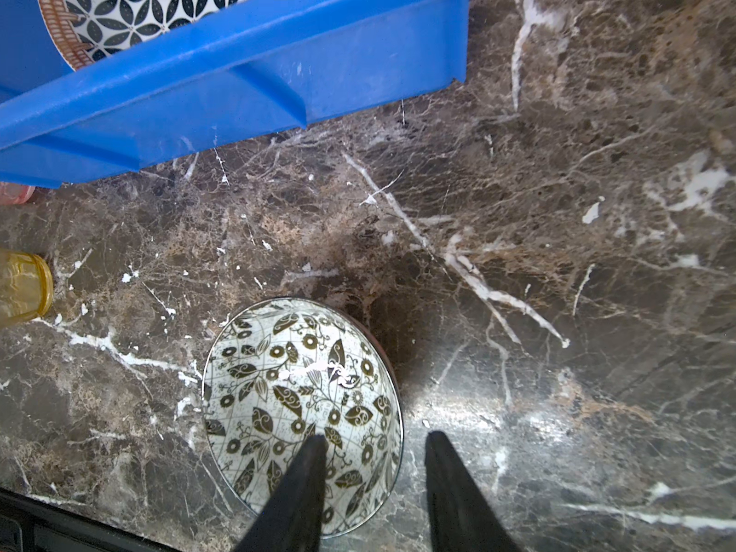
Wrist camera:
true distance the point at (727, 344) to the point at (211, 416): 27.2 cm
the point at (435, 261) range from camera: 19.0 cm
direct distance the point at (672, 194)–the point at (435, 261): 12.1 cm
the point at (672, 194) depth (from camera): 15.0 cm
